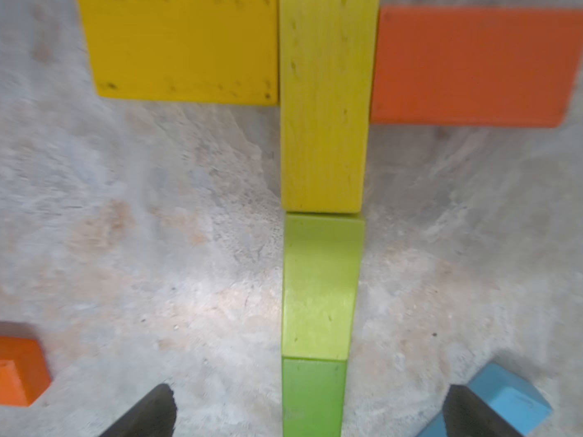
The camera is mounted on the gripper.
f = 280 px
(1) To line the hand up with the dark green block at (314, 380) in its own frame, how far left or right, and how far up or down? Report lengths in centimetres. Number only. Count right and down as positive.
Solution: (0.2, 2.4)
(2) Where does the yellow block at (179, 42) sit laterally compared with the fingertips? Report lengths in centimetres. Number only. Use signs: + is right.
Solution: -4.1
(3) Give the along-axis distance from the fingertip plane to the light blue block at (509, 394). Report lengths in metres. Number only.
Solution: 0.022
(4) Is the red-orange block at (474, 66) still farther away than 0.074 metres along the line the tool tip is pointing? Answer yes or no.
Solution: no
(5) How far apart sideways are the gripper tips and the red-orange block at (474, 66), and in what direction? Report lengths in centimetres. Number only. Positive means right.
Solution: 4.9
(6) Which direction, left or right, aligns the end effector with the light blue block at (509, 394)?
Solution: right
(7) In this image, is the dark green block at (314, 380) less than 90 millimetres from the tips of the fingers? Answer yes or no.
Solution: yes
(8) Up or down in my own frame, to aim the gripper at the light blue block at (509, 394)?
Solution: down
